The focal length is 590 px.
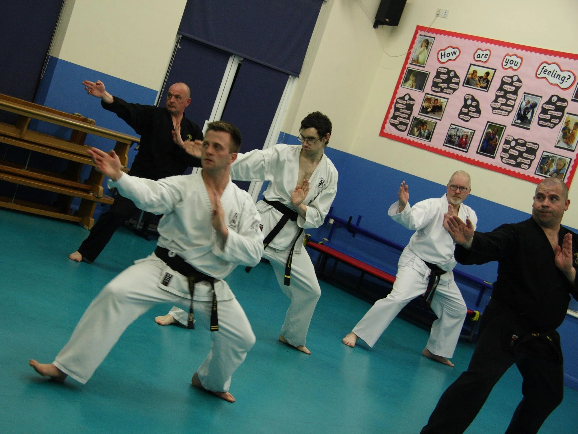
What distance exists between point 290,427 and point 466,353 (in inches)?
136

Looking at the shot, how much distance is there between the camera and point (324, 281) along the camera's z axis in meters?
7.00

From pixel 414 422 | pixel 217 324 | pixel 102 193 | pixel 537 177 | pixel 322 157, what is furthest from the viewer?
pixel 537 177

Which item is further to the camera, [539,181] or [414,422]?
[539,181]

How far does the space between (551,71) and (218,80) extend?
359cm

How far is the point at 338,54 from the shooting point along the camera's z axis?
716 cm

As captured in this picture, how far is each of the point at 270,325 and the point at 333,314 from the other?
1.20 m

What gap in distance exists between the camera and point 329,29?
6.94 meters

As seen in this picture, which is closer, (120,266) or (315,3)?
(120,266)

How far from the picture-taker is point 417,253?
4.96 meters

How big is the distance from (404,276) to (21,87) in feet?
12.7

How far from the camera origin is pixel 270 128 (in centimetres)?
711

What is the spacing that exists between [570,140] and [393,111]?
7.05ft

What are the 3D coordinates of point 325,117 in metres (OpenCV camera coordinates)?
(0.24, -0.66, 3.90)

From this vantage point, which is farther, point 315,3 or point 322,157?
point 315,3

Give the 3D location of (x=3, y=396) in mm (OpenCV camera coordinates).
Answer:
(-1057, 666, 2182)

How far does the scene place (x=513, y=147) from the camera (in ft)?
21.3

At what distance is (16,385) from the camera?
229 centimetres

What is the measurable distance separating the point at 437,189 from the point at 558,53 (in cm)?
192

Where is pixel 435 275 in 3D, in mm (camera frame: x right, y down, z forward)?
(1227, 486, 4922)

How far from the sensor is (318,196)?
403 cm

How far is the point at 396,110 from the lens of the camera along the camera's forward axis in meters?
7.44

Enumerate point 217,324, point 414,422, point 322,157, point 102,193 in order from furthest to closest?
point 102,193 > point 322,157 > point 414,422 > point 217,324
